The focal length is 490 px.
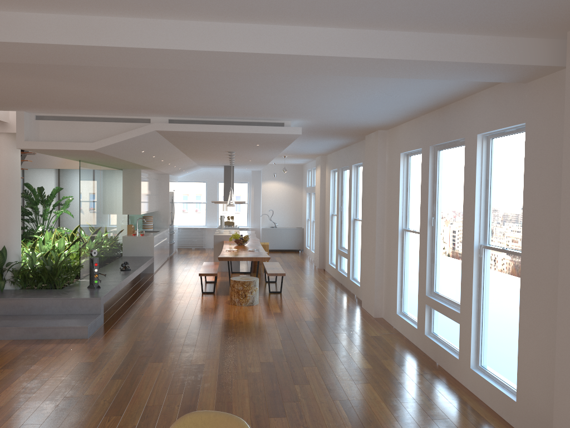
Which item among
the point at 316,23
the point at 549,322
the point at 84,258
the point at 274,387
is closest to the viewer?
the point at 316,23

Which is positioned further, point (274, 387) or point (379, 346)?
point (379, 346)

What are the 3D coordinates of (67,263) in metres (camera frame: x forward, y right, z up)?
(7.57, -3.34, -0.76)

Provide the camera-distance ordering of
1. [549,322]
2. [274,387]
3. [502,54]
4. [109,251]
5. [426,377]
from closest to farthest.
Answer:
[502,54] < [549,322] < [274,387] < [426,377] < [109,251]

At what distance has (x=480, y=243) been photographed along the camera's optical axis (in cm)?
447

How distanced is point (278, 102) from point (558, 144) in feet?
8.76

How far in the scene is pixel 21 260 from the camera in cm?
743

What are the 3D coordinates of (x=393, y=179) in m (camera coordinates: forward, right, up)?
(6.77, 1.48, 0.48)

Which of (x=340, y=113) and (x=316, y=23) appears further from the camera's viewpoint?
(x=340, y=113)

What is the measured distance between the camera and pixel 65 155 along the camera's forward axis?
6.93 meters

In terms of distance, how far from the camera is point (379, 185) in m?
7.10

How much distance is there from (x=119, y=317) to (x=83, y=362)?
188 cm

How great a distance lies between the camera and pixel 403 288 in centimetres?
651

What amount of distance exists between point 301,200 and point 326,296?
7295 millimetres

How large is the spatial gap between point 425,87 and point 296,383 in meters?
2.92

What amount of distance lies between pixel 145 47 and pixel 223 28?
1.57ft

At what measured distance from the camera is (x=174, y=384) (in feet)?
15.0

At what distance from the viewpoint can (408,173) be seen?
6468 millimetres

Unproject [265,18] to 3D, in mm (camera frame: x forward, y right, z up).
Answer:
(2901, -116, 1146)

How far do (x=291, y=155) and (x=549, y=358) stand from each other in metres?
9.01

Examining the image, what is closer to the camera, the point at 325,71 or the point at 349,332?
the point at 325,71

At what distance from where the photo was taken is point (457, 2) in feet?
8.59

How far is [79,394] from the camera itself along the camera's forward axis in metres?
4.31
